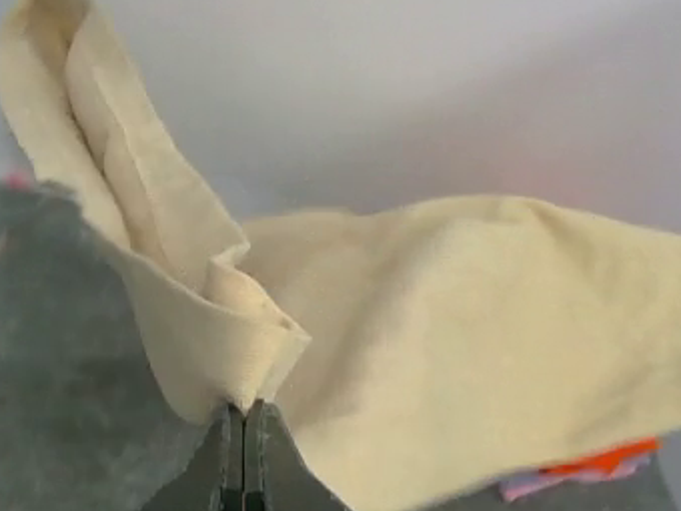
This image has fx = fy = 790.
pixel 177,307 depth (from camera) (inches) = 6.0
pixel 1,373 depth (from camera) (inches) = 21.9
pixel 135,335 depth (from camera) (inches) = 25.2
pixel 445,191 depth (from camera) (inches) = 33.2
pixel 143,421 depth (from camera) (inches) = 23.6
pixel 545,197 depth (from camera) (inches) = 34.8
